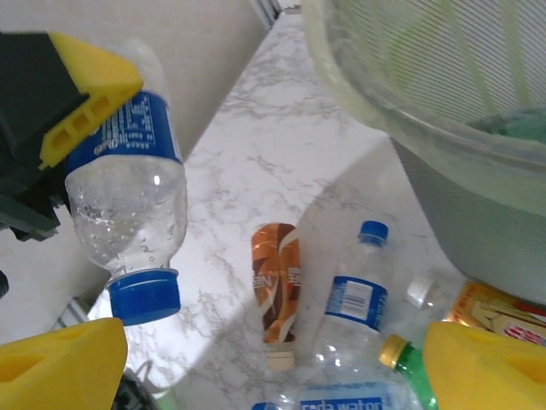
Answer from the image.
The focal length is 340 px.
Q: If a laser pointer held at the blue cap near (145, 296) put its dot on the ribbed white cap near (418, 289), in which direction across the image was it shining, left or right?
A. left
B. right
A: B. right
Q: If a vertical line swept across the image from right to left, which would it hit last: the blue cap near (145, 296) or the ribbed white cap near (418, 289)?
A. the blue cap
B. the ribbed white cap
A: A. the blue cap
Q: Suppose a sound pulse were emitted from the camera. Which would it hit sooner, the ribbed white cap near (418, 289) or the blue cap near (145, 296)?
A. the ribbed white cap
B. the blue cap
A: B. the blue cap
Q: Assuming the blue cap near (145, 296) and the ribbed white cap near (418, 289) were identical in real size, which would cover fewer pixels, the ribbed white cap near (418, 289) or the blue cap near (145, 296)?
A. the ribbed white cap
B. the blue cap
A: A. the ribbed white cap
